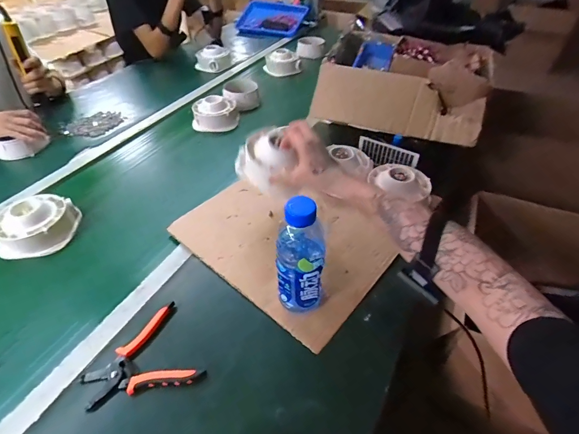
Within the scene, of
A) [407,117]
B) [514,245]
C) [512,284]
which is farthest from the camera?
[514,245]

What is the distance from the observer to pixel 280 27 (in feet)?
5.199

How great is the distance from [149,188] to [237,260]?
36.7cm

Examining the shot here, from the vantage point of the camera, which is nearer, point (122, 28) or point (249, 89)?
point (249, 89)

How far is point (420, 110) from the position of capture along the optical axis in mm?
774

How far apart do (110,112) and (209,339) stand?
87.0 centimetres

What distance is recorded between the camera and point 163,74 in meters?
1.379

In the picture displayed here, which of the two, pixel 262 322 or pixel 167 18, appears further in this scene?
pixel 167 18

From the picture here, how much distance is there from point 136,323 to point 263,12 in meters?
1.649

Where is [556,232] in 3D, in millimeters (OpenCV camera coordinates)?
(686, 41, 830)

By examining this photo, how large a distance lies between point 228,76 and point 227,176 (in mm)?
572

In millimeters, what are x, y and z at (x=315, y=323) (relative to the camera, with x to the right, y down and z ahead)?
(40, 168, 512)

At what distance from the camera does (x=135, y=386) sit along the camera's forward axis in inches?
17.43

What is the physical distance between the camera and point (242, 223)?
0.670 m

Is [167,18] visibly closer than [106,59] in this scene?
Yes

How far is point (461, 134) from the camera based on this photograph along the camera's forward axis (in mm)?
761

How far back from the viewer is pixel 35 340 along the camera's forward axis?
1.715ft

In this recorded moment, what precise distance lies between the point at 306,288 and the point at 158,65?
4.197 ft

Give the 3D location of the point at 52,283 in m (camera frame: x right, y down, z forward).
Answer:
(-0.447, 0.125, 0.609)

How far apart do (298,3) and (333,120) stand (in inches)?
45.29

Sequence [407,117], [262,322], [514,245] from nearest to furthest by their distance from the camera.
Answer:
[262,322] → [407,117] → [514,245]

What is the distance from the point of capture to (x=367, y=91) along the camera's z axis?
0.846 meters

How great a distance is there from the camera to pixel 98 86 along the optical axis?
1.176m
